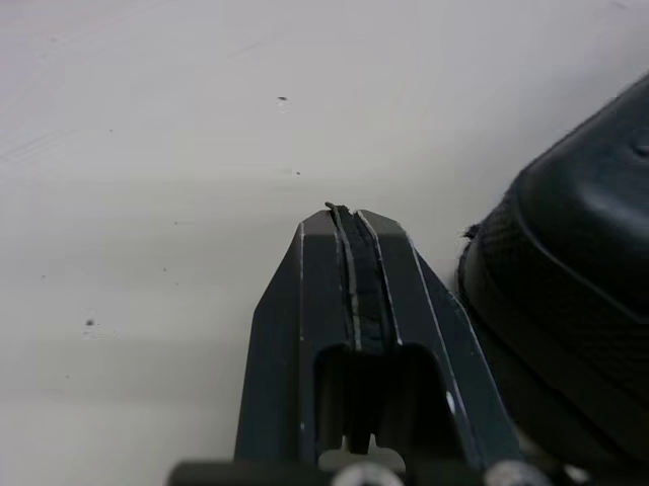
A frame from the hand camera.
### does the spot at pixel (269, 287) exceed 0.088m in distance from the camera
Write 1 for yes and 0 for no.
0

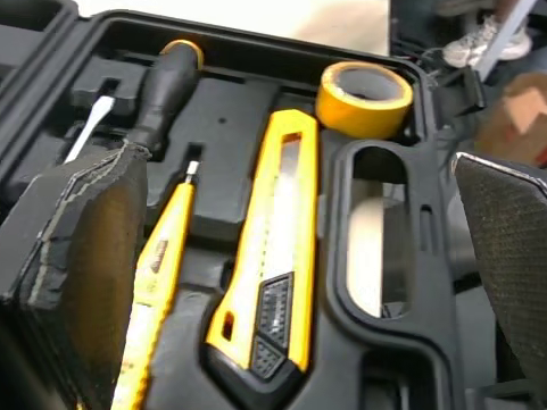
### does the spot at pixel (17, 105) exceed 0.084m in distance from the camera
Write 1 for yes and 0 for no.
1

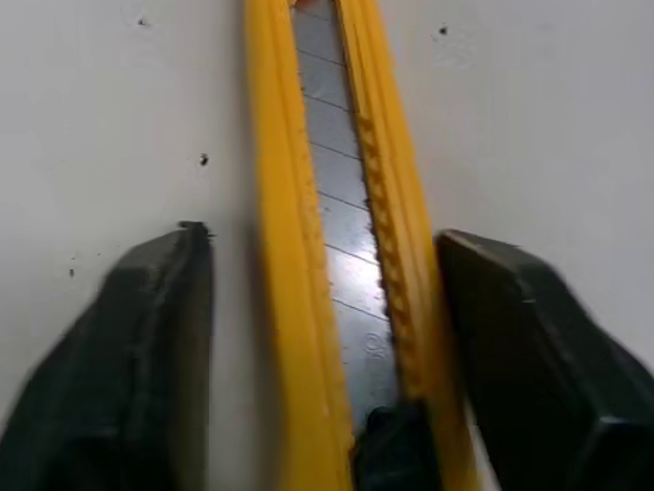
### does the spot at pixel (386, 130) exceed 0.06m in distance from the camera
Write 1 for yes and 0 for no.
1

